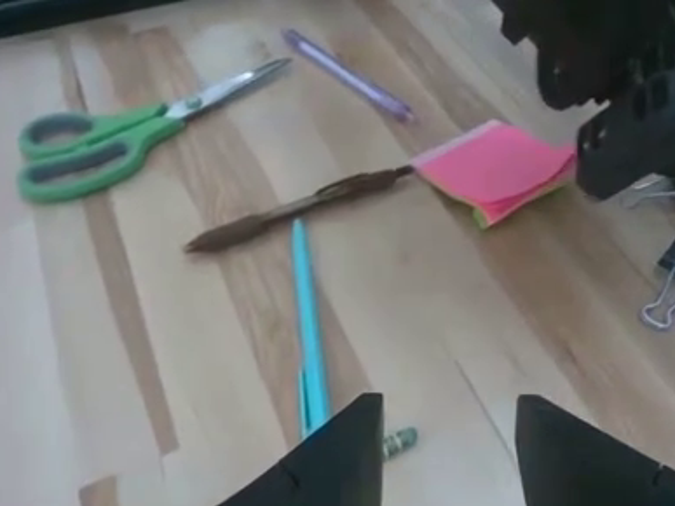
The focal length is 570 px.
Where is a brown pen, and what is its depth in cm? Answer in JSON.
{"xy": [354, 185], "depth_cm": 34.1}
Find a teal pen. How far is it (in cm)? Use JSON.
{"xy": [313, 374], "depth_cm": 26.9}
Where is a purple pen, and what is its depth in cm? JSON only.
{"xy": [304, 46], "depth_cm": 42.5}
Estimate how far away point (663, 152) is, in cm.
23.5
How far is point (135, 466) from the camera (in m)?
0.247
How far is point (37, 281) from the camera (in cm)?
30.2
